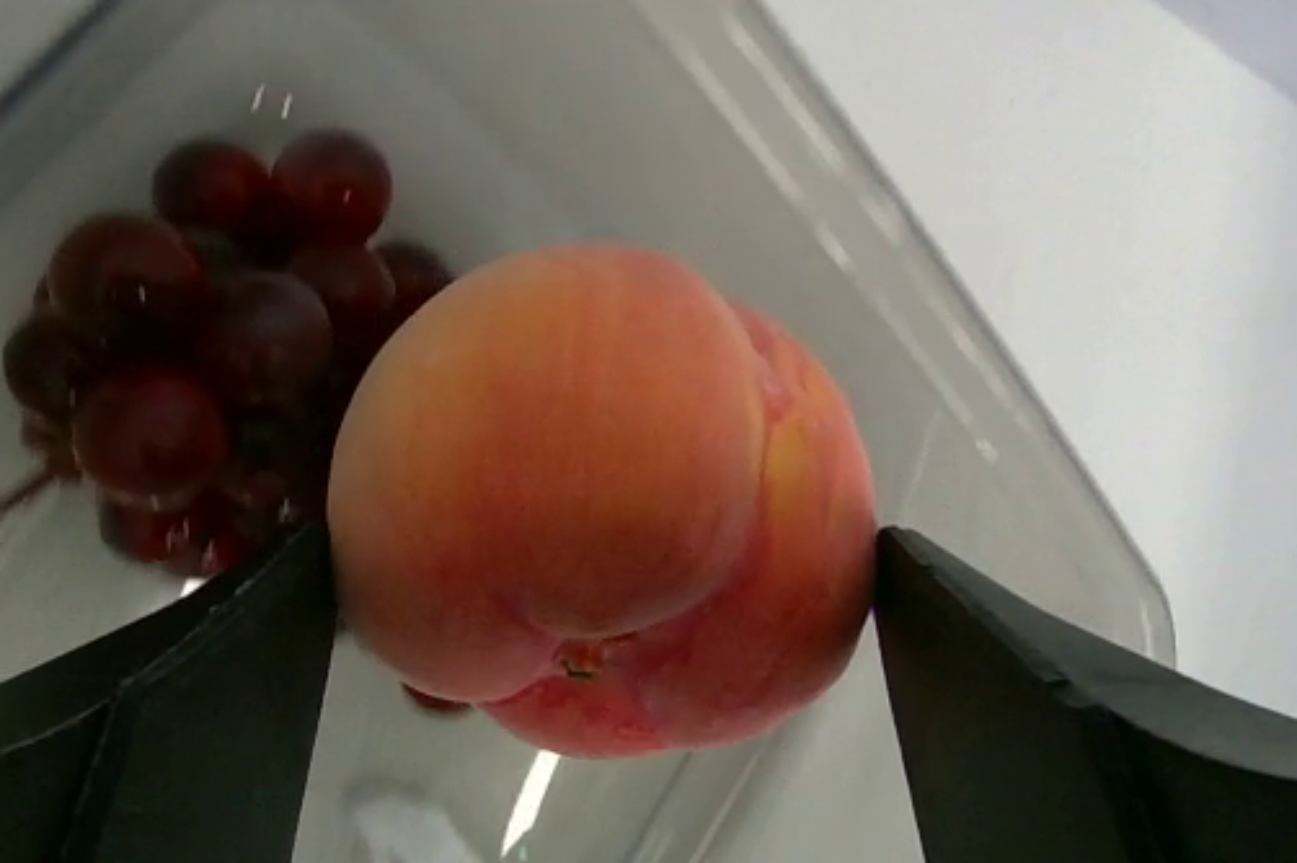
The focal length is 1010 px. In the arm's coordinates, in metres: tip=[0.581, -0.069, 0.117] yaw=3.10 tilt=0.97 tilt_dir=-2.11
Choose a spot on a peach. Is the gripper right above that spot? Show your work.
Peach: pixel (603, 502)
Spot straight below the gripper: (613, 558)
Error right in the image ≈ -0.021 m
Error up in the image ≈ 0.013 m
Image right, in the arm's axes = (cos(yaw), sin(yaw)) = (cos(3.10), sin(3.10)) = (-0.999, 0.042)
Image up, in the arm's axes = (-sin(yaw), cos(yaw)) = (-0.042, -0.999)
Move = error right × image right + error up × image up = -0.021 × (-0.999, 0.042) + 0.013 × (-0.042, -0.999) = (0.020, -0.014) m
New position = tip + move = (0.581, -0.069) + (0.020, -0.014) = (0.601, -0.083) m
Length of the move = √(0.020² + (-0.014)²) = 0.024 m
Lined up (within 0.02 m)? 0.024 ≥ 0.02, so no
